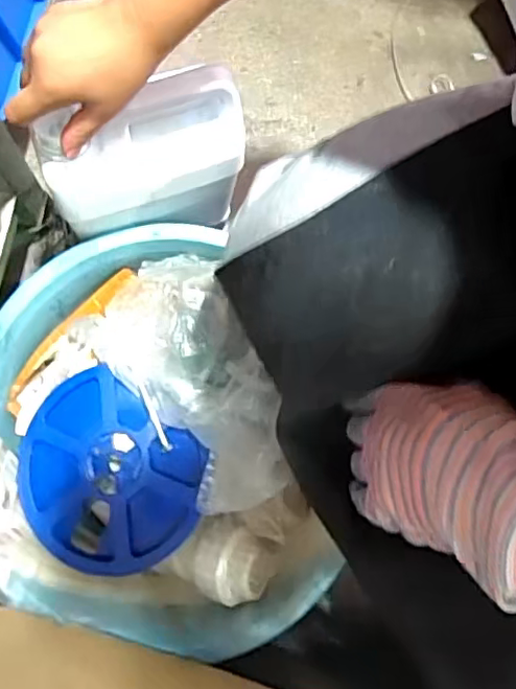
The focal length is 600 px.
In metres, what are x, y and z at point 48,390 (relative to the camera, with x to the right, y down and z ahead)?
(-0.205, 0.041, 0.590)

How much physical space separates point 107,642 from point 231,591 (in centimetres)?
10.6

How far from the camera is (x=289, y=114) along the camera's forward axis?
73.9 centimetres

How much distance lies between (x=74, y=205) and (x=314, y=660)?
48.7cm

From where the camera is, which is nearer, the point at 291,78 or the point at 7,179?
the point at 7,179

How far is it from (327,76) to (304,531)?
0.539 meters

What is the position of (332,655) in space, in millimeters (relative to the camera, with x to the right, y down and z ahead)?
(68, 289, 663)

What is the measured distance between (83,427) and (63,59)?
1.089ft

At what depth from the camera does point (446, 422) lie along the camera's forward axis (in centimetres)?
33.3

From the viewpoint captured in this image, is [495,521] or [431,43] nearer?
[495,521]

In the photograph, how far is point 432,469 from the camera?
0.330 meters

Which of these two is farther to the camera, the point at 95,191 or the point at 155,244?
the point at 155,244

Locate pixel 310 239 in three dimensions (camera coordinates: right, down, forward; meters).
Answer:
(0.028, -0.058, 0.319)

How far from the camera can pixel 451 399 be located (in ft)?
1.137

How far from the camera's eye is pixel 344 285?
0.328 m

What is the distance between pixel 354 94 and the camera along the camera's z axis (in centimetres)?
75.1

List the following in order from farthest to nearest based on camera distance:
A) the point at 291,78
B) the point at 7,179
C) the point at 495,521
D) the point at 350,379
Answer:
the point at 291,78 → the point at 7,179 → the point at 350,379 → the point at 495,521

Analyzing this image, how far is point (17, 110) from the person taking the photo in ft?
1.266

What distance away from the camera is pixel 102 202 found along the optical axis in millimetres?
497

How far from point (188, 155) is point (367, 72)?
37.9 centimetres

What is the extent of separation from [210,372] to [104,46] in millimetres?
298

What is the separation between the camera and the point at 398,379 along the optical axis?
38.2 cm

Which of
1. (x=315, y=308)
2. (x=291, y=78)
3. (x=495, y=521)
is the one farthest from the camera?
(x=291, y=78)
